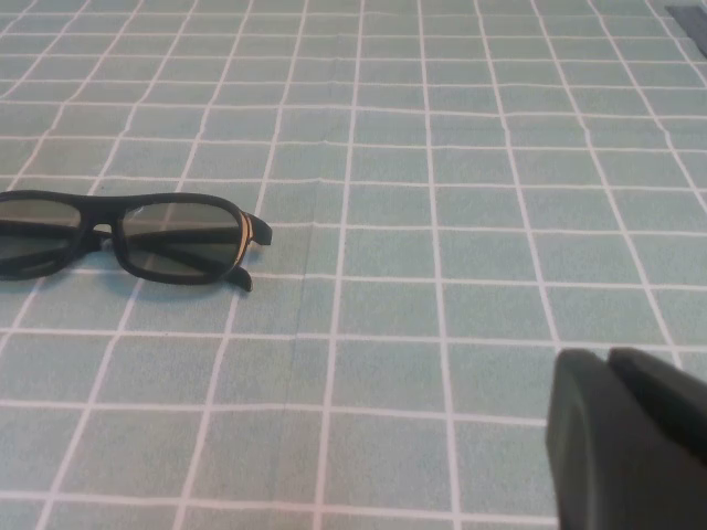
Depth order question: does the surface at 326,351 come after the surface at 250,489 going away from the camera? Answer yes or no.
yes
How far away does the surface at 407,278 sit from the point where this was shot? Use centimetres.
33.2 centimetres
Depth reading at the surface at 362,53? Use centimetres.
52.1 centimetres
